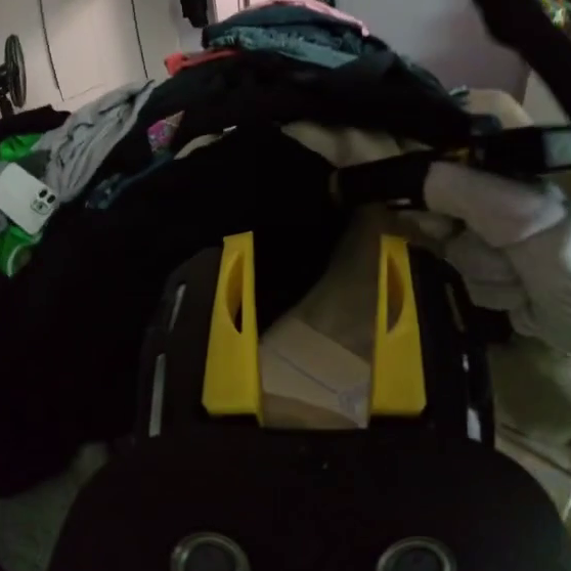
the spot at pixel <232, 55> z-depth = 40.8 cm
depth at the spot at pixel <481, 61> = 107.4 cm
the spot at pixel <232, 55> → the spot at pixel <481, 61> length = 168.2 cm
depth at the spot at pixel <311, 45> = 37.8 cm
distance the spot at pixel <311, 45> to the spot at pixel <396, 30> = 163.3 cm
